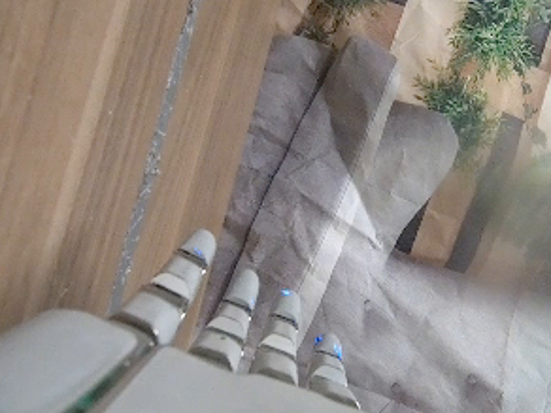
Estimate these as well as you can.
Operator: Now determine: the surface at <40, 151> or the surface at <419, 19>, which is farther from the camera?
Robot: the surface at <419, 19>
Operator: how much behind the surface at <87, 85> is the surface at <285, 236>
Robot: 332mm
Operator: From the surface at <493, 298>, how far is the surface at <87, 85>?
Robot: 515mm
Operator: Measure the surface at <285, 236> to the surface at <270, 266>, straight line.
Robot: 40mm
